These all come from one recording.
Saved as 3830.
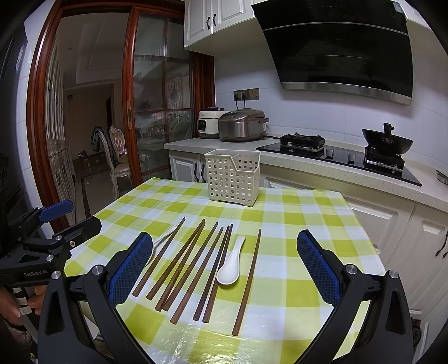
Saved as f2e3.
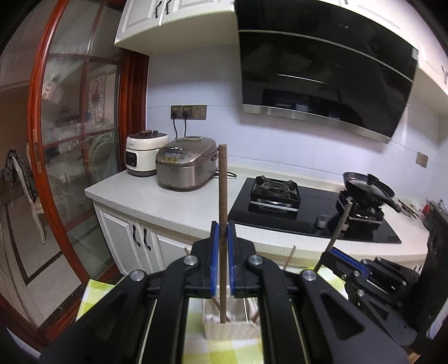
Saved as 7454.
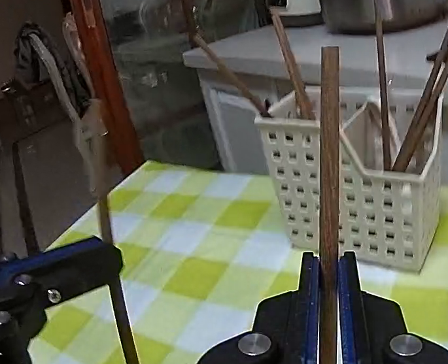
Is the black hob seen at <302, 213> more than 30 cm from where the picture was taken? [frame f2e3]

yes

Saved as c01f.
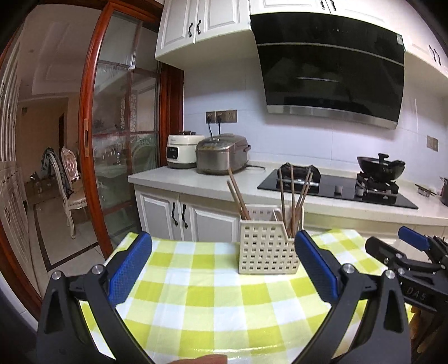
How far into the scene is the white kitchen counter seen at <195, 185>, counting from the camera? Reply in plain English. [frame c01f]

76.9 cm or so.

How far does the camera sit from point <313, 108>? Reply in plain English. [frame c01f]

Maybe 85.6 cm.

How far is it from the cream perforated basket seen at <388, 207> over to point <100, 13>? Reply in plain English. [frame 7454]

It comes to 109.7 cm.

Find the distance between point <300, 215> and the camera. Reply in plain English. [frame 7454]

Maybe 38.0 cm.

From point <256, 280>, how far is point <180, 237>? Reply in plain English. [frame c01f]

About 64.8 cm apart.

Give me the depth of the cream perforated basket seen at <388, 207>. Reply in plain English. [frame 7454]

Roughly 31.2 cm from the viewpoint.

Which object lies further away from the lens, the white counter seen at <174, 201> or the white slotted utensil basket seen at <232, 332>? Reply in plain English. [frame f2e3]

The white counter lies farther out.

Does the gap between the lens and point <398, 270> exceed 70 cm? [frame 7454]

no

